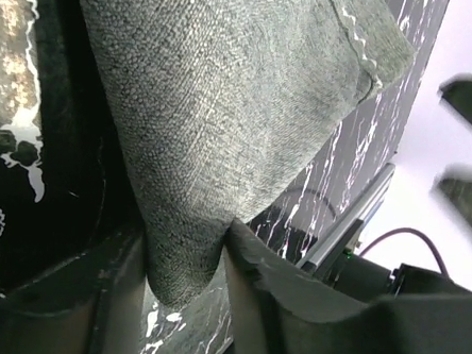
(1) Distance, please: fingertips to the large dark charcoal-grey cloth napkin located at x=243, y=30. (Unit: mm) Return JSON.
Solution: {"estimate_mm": 69}
